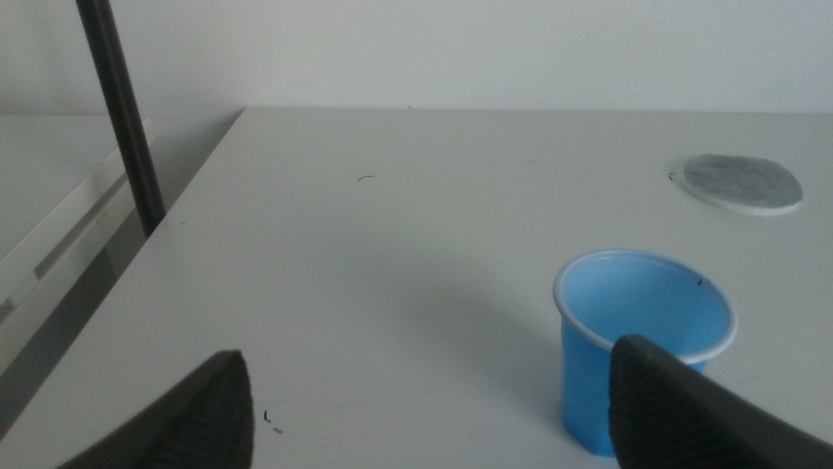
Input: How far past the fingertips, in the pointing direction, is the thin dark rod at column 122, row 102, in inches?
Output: 13.1 inches ahead.
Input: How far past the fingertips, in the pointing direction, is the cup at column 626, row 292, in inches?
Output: 6.2 inches ahead.
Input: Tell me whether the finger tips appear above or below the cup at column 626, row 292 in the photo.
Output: The finger tips appear below the cup at column 626, row 292 in the photo.
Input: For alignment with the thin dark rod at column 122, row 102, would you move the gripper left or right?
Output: Left, as far as I can tell.
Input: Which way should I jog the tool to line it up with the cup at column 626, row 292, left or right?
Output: The cup at column 626, row 292? right.
